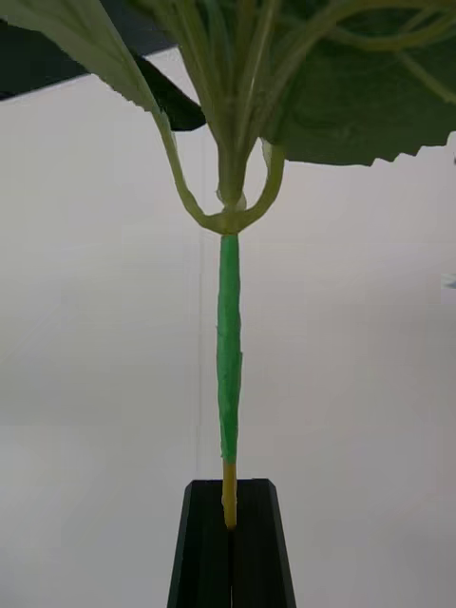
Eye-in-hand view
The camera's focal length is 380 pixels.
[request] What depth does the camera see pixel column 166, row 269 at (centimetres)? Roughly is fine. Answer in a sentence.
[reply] From where the picture was taken, pixel column 166, row 269 is about 32 cm away.
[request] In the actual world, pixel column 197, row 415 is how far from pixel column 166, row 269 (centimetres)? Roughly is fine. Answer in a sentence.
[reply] Going straight from pixel column 197, row 415 to pixel column 166, row 269 covers 12 cm.
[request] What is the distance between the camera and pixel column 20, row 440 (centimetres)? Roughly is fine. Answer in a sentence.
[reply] In camera coordinates, pixel column 20, row 440 has a depth of 38 cm.
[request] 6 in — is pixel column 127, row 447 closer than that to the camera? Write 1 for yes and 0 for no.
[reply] 0
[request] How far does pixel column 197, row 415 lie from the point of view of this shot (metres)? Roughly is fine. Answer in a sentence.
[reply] Seen from the camera, pixel column 197, row 415 lies at a depth of 0.30 m.
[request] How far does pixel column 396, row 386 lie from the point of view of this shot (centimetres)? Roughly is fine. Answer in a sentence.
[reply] Looking through the camera, pixel column 396, row 386 is about 25 cm away.
